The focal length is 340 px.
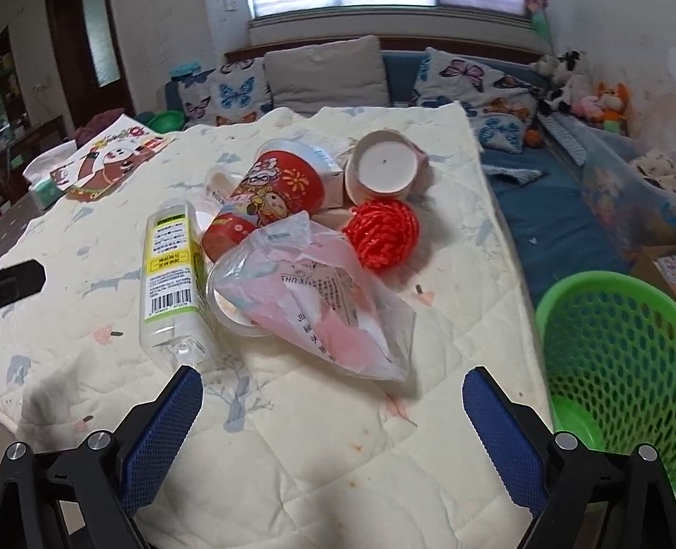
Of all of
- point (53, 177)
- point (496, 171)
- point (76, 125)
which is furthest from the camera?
point (76, 125)

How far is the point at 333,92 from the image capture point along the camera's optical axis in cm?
144.9

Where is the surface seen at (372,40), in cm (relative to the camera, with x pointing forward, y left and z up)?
(132.8, -17.0, 112.5)

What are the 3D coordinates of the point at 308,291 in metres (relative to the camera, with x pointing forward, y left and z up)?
(0.178, 0.016, -0.009)

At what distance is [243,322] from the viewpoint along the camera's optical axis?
0.209m

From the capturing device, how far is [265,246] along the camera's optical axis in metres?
0.205

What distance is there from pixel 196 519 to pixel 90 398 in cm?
13.3

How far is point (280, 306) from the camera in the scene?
0.577 ft

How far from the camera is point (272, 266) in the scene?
0.616ft

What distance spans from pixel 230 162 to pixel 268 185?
27.1 centimetres

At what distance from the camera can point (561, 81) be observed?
1.125m

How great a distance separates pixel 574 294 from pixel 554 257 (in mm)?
514

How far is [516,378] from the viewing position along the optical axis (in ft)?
0.630

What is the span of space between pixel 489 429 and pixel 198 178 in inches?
19.42

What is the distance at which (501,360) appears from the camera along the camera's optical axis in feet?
0.667

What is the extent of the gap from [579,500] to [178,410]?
109 millimetres

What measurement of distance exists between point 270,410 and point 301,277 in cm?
8.6

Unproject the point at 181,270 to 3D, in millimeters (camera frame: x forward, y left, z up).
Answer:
(208, 105, 3)

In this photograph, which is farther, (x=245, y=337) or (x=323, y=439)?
(x=245, y=337)

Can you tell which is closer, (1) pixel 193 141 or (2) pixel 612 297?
(2) pixel 612 297

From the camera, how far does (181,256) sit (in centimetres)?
21.7

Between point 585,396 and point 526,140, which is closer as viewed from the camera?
point 585,396

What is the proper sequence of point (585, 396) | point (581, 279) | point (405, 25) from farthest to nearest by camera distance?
point (405, 25) → point (585, 396) → point (581, 279)
